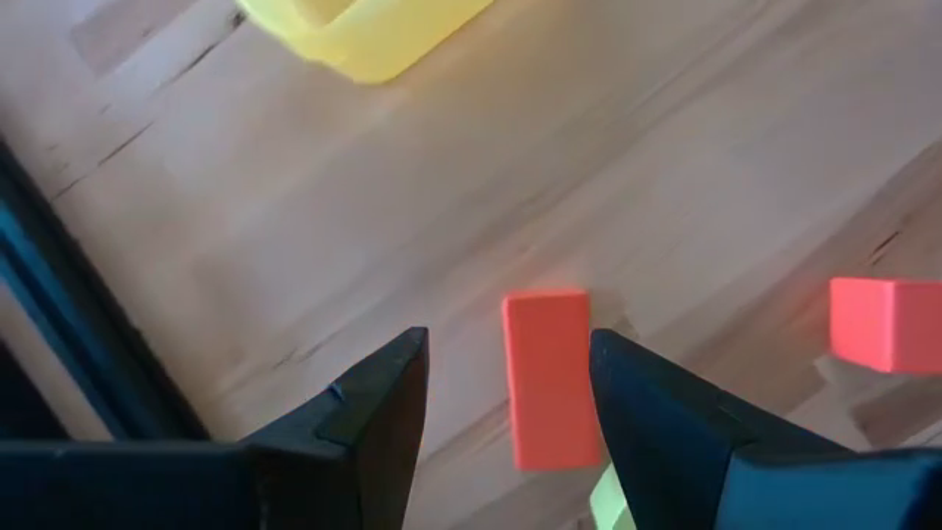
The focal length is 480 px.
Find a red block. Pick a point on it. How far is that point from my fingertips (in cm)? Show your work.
Where the fingertips would meet: at (518, 352), depth ≈ 11.0 cm
Red block: at (885, 309), depth ≈ 15.5 cm
Forward = object depth − fingertip depth = 15.5 − 11.0 = 4.5 cm
Right of the fingertips ≈ 12.5 cm
Down from the fingertips ≈ -0.6 cm
Straight-line distance = √(forward² + right² + down²) = √(4.5² + 12.5² + (-0.6)²) = 13.3 cm
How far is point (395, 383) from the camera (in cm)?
7.6
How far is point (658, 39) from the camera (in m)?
0.184
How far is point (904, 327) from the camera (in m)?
0.153
